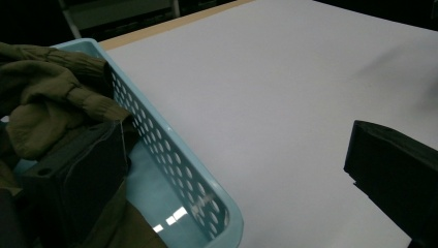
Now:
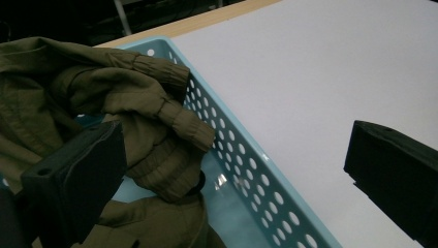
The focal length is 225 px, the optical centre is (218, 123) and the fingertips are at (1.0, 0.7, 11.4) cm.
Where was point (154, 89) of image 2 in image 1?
[64, 76]
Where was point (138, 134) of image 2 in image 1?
[50, 119]
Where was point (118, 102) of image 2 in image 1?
[30, 92]
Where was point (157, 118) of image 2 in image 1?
[67, 101]
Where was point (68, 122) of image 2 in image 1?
out of view
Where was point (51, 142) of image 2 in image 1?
out of view
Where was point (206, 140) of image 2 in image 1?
[115, 117]
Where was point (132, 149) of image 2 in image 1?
[45, 133]
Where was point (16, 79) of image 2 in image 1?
out of view
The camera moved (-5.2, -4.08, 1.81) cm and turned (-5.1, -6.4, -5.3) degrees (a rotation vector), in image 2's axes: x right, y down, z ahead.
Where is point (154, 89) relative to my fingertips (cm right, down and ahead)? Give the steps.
Same point in image 1: (64, 76)
Lens distortion: small
Without the rotation = (64, 76) rotated by (5.1, 6.4, 5.3) degrees = (101, 46)
Parallax in x = 101 - 154 = -53 px
Pixels from centre = 101 - 218 = -117 px
Depth = (focal length * move right - pixels from centre * move ahead) / parallax = (225 * (-5.2) - (-117) * 1.81) / (-53) = (-1170 - (-211.77)) / (-53) = -958.23 / (-53) = 18.1 cm
Right of the camera = (x - centre x) * depth / focal length = (154 - 218) * 18.1 / 225 = -5.1 cm
Down from the camera = (y - centre y) * depth / focal length = (89 - 123) * 18.1 / 225 = -2.7 cm
From the fingertips = (right, down, depth) - fingertips = (-5.1, -2.7, 18.1) - (1.0, 0.7, 11.4) = (-6.1, -3.4, 6.7) cm
Would closing now pinch that exact spot? no
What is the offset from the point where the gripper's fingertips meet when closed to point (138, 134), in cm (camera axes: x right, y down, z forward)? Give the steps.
Same point in image 1: (50, 119)
Lens distortion: small
Without the rotation = (50, 119) rotated by (5.1, 6.4, 5.3) degrees = (87, 86)
Parallax in x = 87 - 138 = -51 px
Pixels from centre = 87 - 218 = -131 px
Depth = (focal length * move right - pixels from centre * move ahead) / parallax = (225 * (-5.2) - (-131) * 1.81) / (-51) = (-1170 - (-237.11)) / (-51) = -932.89 / (-51) = 18.3 cm
Right of the camera = (x - centre x) * depth / focal length = (138 - 218) * 18.3 / 225 = -6.5 cm
Down from the camera = (y - centre y) * depth / focal length = (134 - 123) * 18.3 / 225 = 0.9 cm
From the fingertips = (right, down, depth) - fingertips = (-6.5, 0.9, 18.3) - (1.0, 0.7, 11.4) = (-7.5, 0.2, 6.9) cm
Would closing now pinch that exact spot? no
